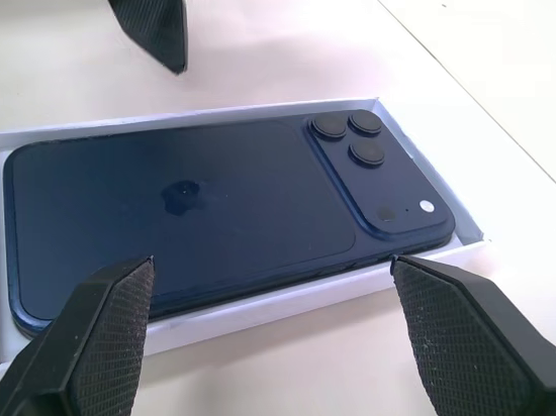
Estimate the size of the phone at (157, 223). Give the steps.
Actual size ≈ 16.6 cm
Opposite edges: (6, 243), (434, 189)
Size in pixels = √((434 − 6)² + (243 − 189)²) = 431 px
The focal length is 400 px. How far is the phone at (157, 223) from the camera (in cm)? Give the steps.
Depth = focal length × actual size / size in pixels = 400 × 16.6 / 431 = 15.4 cm
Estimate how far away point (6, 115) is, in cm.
18.5
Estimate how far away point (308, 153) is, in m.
0.171
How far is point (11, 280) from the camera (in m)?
0.115
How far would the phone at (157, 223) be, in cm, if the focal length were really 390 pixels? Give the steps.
Depth = focal length × actual size / size in pixels = 390 × 16.6 / 431 = 15.0 cm
